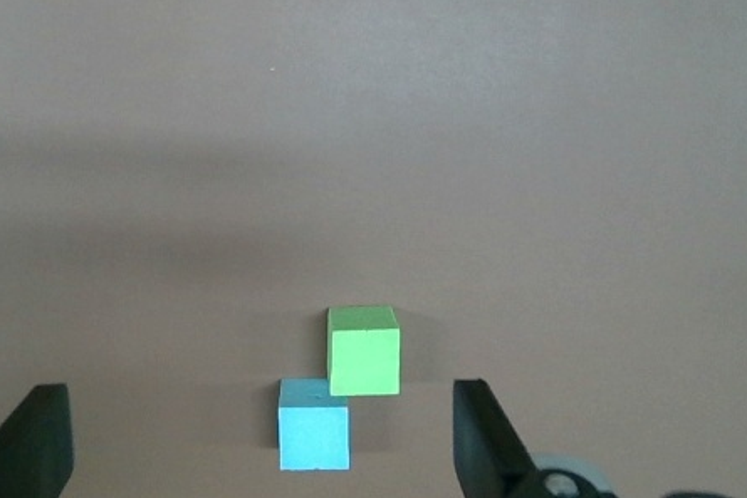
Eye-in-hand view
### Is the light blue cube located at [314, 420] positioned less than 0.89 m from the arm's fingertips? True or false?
True.

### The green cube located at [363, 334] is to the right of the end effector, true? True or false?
True.

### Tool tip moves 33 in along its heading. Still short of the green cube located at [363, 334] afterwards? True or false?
False.

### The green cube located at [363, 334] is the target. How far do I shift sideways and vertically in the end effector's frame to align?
Right 0.064 m / down 0.140 m.

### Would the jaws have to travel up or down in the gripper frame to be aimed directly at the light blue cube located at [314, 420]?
Down.

